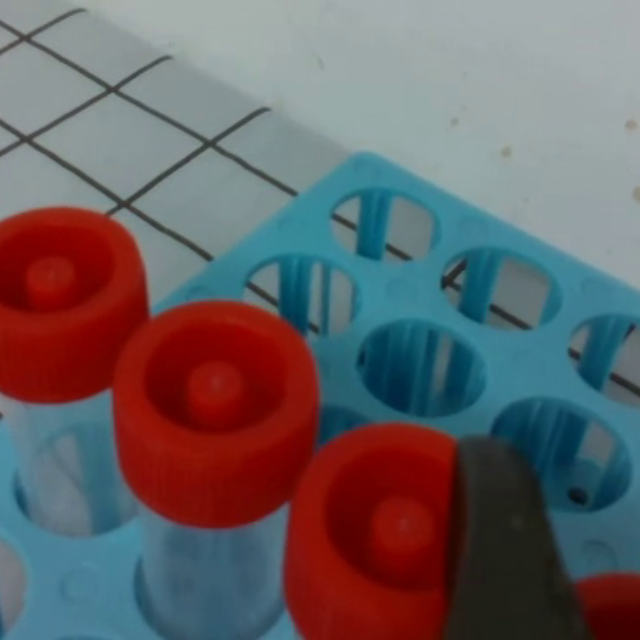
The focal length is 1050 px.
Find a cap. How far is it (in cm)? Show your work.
Pixel: (51, 286)
Endpoints: (39, 209), (66, 399)
Size in the image = √((66 - 39)² + (399 - 209)²) = 192 px
Physical size ≈ 3.1 cm
Distance = focal length · physical size / size in the image = 1050 · 3.1 / 192 = 17.0 cm
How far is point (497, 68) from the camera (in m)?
0.280
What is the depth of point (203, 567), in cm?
15.1
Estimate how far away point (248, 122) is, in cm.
34.6
